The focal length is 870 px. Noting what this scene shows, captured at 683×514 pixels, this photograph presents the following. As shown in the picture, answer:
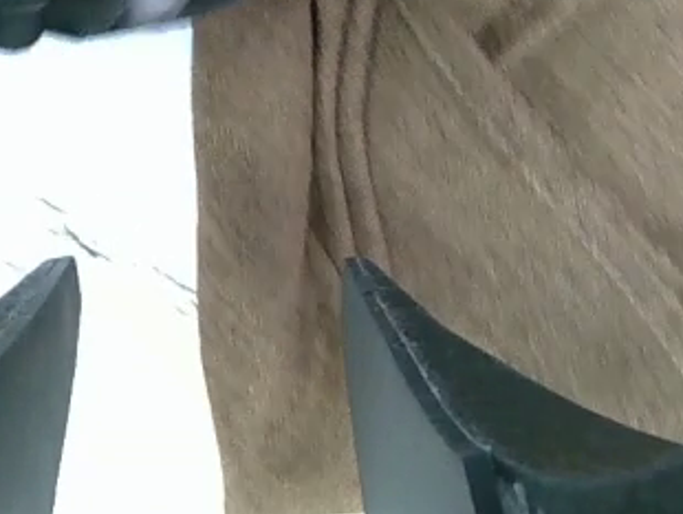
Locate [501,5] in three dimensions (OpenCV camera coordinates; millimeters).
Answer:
(33, -53, 181)

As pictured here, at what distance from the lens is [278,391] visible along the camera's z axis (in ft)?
0.732

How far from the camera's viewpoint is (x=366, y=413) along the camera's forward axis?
0.417ft

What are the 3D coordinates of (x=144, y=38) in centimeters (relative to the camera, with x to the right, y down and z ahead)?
(-4.8, -5.3, 20.2)

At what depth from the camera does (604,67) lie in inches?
7.14

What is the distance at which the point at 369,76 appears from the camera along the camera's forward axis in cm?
19.3

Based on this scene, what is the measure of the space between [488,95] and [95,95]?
0.314 feet

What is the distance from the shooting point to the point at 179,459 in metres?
0.244

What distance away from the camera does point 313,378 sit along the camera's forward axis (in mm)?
222

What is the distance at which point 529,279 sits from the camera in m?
0.202

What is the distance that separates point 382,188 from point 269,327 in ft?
0.149

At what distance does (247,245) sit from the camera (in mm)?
211

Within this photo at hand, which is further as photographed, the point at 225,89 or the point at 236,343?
the point at 236,343

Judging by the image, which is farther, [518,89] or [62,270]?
[518,89]

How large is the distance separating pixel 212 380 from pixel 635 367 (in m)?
0.101

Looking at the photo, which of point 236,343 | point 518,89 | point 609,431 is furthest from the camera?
point 236,343

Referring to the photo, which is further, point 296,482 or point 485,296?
point 296,482

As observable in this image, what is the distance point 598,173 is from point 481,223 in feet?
0.089

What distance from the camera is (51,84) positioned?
21.2cm

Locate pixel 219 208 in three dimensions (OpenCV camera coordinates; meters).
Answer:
(-0.030, -0.012, 0.209)

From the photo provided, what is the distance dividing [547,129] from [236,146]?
0.069 m

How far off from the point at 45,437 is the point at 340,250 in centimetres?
10.0

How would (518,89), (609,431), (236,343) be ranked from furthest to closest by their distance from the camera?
(236,343), (518,89), (609,431)
